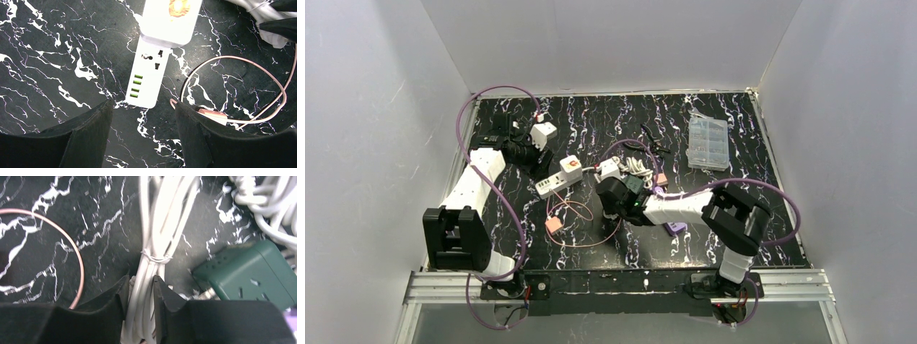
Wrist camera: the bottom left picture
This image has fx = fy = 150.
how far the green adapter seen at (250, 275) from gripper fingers 9.2 cm.
